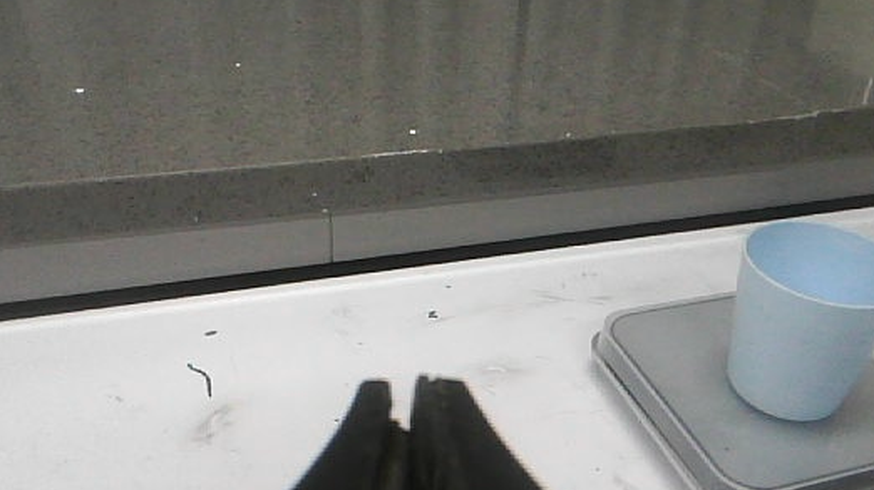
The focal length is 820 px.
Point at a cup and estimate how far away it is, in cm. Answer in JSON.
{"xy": [816, 316], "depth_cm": 37.2}
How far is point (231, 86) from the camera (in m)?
0.639
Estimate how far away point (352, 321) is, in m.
0.546
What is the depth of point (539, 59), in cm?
70.8
